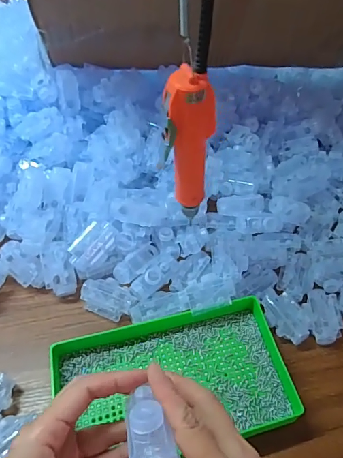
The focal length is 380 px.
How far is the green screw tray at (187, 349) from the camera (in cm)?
42.5
